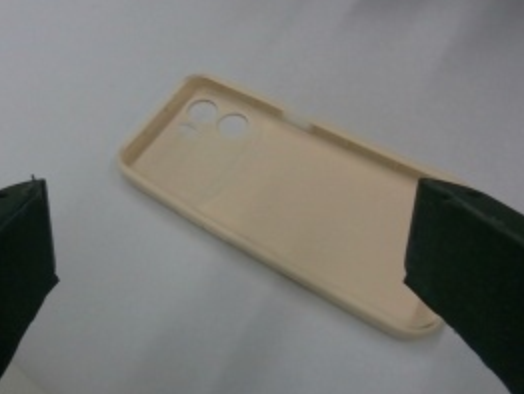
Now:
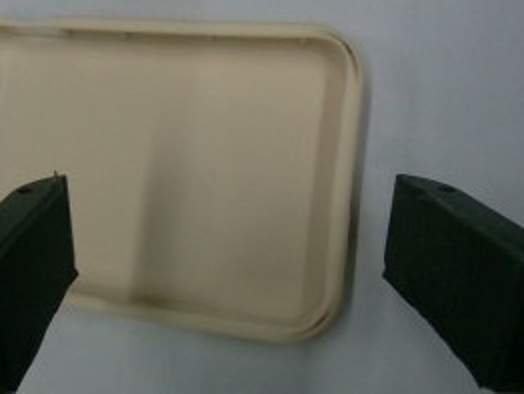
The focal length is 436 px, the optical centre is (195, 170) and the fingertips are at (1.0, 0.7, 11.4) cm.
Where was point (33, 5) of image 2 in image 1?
[296, 109]
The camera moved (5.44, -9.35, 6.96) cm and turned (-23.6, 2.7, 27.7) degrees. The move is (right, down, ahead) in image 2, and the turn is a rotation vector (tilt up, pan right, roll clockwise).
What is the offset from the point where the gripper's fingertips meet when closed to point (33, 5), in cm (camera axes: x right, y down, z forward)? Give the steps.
Match in image 1: (296, 109)
Lens distortion: small
Corrected for the turn = (296, 109) rotated by (23.6, -2.7, -27.7) degrees = (197, -134)
Disparity in x = 197 − 33 = 164 px
Pixels from centre = 197 − 195 = 2 px
Depth = (focal length × move right − pixels from centre × move ahead) ÷ disparity = (436 × 5.44 − 2 × 6.96) ÷ 164 = (2371.84 − 13.92) ÷ 164 = 2357.92 ÷ 164 = 14.4 cm
Right of the camera = (x − centre x) × depth ÷ focal length = (33 − 195) × 14.4 ÷ 436 = -5.4 cm
Down from the camera = (y − centre y) × depth ÷ focal length = (5 − 170) × 14.4 ÷ 436 = -5.4 cm
From the fingertips = (right, down, depth) − fingertips = (-5.4, -5.4, 14.4) − (1.0, 0.7, 11.4) = (-6.4, -6.1, 3.0) cm
Would closing now pinch that exact spot? no
